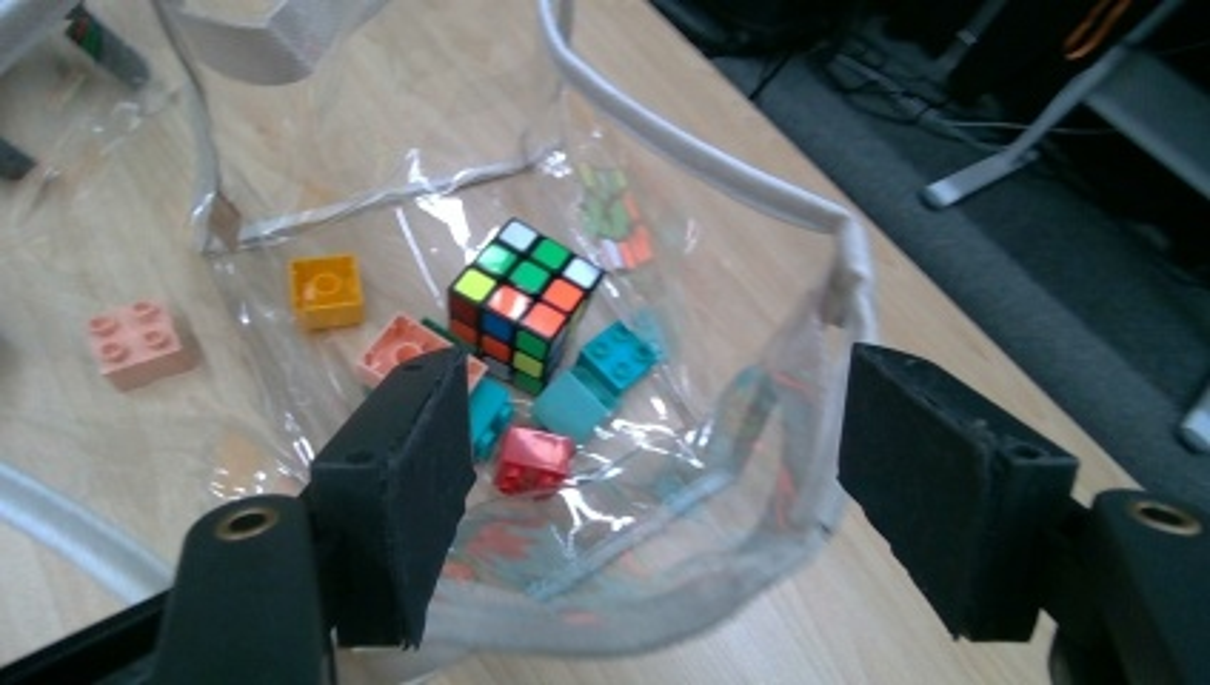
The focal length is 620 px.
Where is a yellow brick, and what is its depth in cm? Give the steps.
Position in the image: (326, 289)
Endpoints: (323, 258), (330, 329)
Apparent size = sqrt((330 - 323)^2 + (329 - 258)^2) = 71 px
Actual size ≈ 3.7 cm
Depth = focal length * actual size / apparent size = 620 * 3.7 / 71 = 32.3 cm
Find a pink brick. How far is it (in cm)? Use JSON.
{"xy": [138, 343], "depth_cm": 27.7}
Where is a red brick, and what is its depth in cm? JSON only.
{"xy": [532, 460], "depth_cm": 28.1}
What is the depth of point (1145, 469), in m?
1.345
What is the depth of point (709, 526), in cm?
32.2
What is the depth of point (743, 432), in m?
0.316
